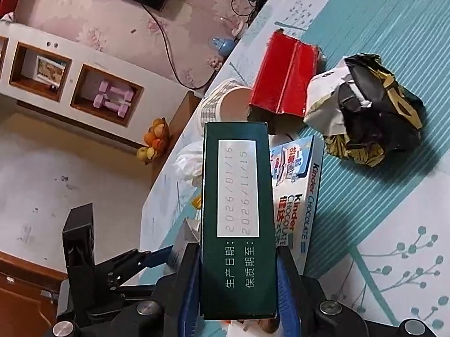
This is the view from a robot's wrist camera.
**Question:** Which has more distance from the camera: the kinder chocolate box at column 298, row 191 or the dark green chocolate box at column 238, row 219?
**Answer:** The kinder chocolate box

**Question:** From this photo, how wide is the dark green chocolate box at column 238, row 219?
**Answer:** 0.030 meters

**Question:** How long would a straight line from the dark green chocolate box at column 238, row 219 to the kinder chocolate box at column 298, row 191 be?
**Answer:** 0.094 meters

